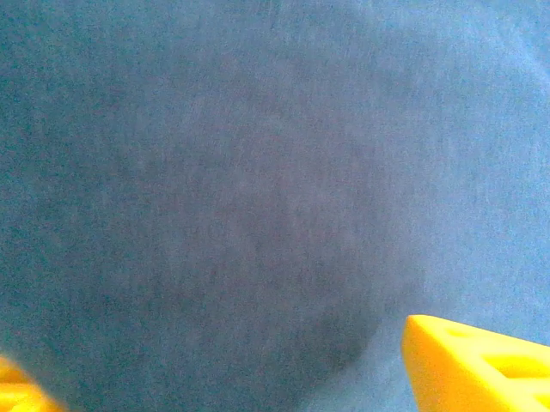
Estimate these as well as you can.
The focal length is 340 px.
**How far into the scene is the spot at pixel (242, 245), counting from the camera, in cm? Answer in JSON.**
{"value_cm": 9.5}

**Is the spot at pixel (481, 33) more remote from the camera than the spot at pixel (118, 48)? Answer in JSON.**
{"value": true}

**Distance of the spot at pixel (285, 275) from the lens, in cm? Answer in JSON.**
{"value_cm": 10.0}

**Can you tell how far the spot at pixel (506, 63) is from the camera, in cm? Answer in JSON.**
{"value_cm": 11.6}

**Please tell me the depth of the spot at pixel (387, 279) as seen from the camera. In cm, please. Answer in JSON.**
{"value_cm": 11.2}

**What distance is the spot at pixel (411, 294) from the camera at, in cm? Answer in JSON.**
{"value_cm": 11.6}

